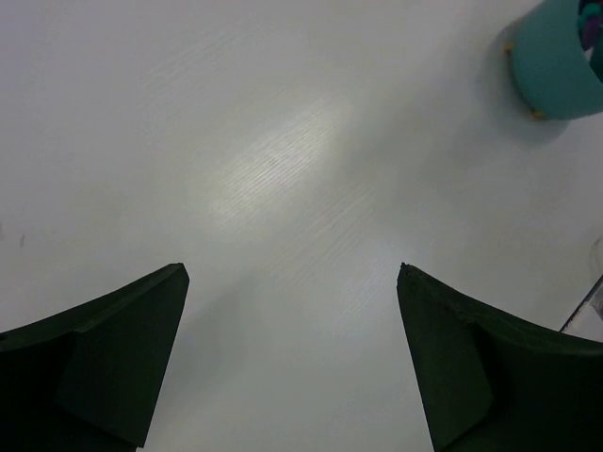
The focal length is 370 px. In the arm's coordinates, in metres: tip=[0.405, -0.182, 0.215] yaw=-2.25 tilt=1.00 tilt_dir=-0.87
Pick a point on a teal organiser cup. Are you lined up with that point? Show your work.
Teal organiser cup: at (558, 82)
Going straight down, the gripper lands at: (235, 267)
Error right in the image ≈ 0.334 m
Error up in the image ≈ 0.194 m
Image right, in the arm's axes = (cos(yaw), sin(yaw)) = (cos(-2.25), sin(-2.25)) = (-0.628, -0.778)
Image up, in the arm's axes = (-sin(yaw), cos(yaw)) = (0.778, -0.628)
Move = error right × image right + error up × image up = 0.334 × (-0.628, -0.778) + 0.194 × (0.778, -0.628) = (-0.059, -0.382) m
Target = tip + move = (0.405, -0.182) + (-0.059, -0.382) = (0.346, -0.564) m
Distance to move = √((-0.059)² + (-0.382)²) = 0.387 m
Lined up (within 0.02 m)? 0.387 ≥ 0.02, so no
